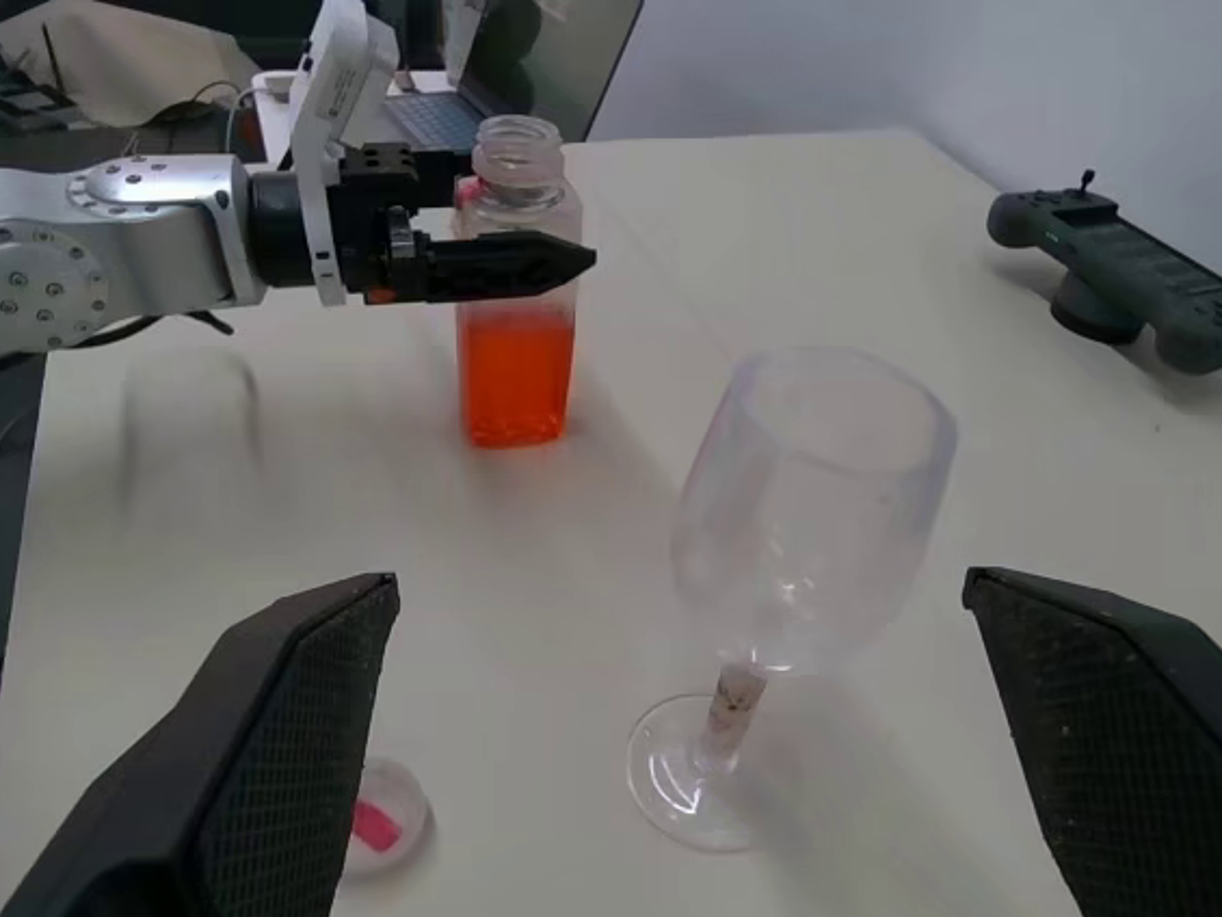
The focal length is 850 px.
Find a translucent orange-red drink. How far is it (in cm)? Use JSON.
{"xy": [515, 351], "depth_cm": 40.4}
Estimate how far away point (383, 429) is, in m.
0.450
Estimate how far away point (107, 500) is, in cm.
39.3
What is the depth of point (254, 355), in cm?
48.4
